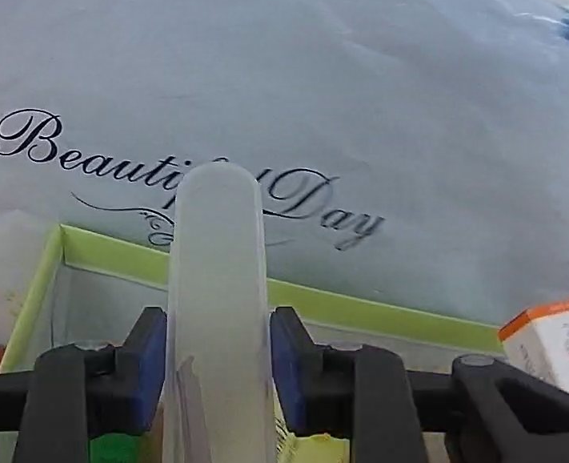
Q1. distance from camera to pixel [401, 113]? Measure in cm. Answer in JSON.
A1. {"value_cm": 23.9}

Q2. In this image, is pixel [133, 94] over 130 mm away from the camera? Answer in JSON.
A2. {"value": true}

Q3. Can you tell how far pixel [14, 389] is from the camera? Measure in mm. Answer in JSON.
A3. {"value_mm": 94}

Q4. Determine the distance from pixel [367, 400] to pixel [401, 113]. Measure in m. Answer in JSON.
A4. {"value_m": 0.170}

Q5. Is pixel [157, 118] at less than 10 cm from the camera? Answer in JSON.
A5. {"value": false}

